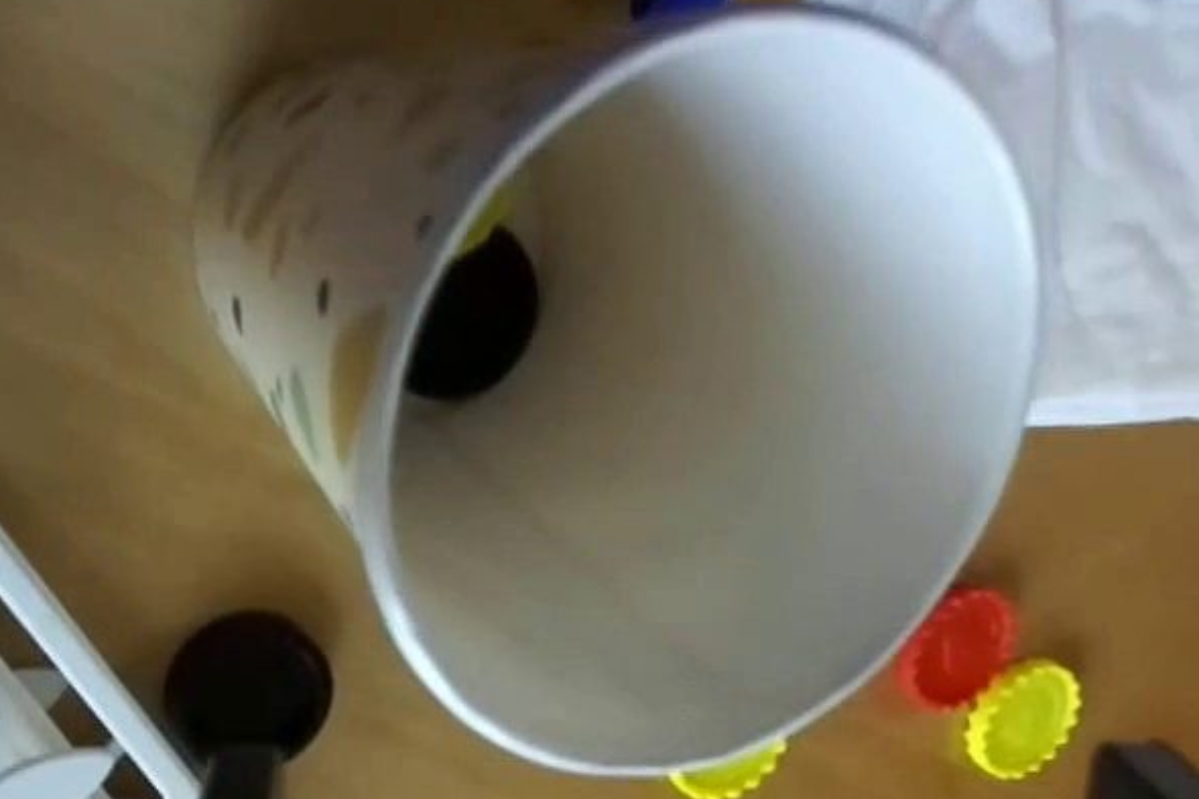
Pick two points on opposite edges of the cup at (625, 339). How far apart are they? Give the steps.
Actual size ≈ 8.6 cm
Endpoints: (587, 48), (682, 768)
Size in the image = √((682 - 587)² + (768 - 48)²) = 726 px
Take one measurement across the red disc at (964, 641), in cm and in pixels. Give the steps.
Actual size ≈ 3.3 cm
Endpoints: (914, 701), (1004, 596)
Size in the image = √((1004 - 914)² + (701 - 596)²) = 138 px
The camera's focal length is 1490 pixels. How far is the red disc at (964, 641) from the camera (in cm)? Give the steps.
Distance from the camera = focal length · actual size / size in the image = 1490 · 3.3 / 138 = 35.6 cm
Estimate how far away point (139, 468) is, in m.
0.262
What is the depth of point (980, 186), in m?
0.171
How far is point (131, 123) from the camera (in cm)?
23.7
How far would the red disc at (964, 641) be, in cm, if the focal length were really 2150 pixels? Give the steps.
Distance from the camera = focal length · actual size / size in the image = 2150 · 3.3 / 138 = 51.4 cm
